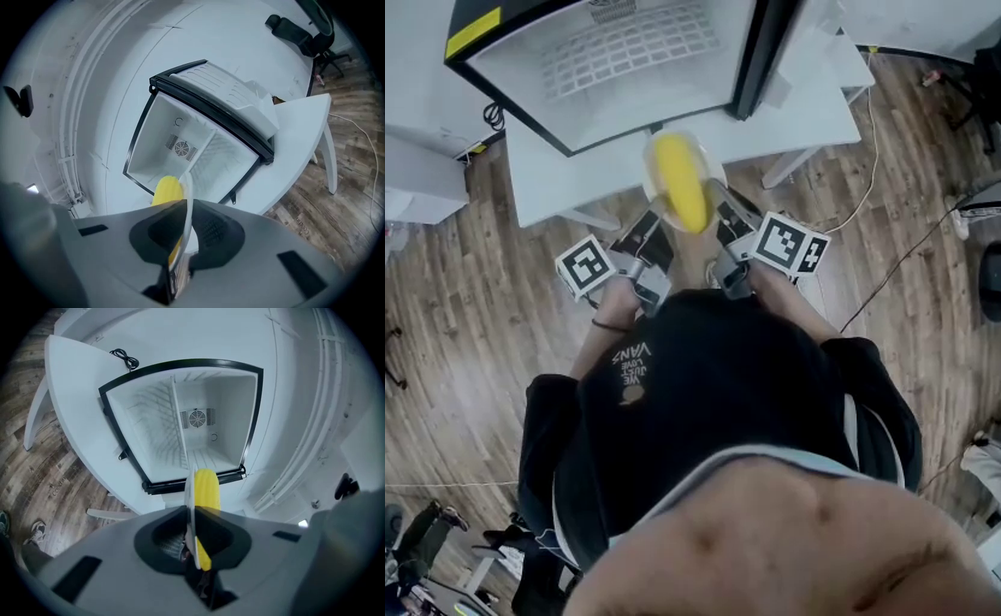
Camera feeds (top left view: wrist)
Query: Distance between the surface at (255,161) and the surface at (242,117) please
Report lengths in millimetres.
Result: approximately 164 millimetres
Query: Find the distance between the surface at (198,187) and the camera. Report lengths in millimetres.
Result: approximately 568 millimetres
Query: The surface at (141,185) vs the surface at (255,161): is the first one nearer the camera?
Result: no
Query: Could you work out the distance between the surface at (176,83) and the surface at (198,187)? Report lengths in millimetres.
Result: approximately 551 millimetres
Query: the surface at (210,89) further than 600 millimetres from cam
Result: no
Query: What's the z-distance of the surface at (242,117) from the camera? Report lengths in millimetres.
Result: approximately 226 millimetres
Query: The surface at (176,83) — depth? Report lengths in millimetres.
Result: approximately 218 millimetres
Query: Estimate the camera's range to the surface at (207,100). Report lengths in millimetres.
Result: approximately 219 millimetres
